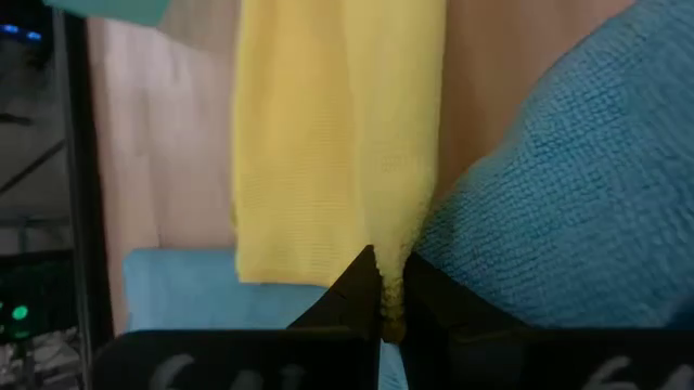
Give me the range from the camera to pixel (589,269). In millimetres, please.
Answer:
Around 89 mm.
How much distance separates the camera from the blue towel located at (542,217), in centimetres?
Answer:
Around 9.4 cm.
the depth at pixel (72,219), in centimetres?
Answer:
Around 33.5 cm.
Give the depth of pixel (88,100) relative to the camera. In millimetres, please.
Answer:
Around 349 mm.
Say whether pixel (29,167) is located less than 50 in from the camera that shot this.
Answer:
No.
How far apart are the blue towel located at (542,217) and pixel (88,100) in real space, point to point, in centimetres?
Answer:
Around 41.8 cm.
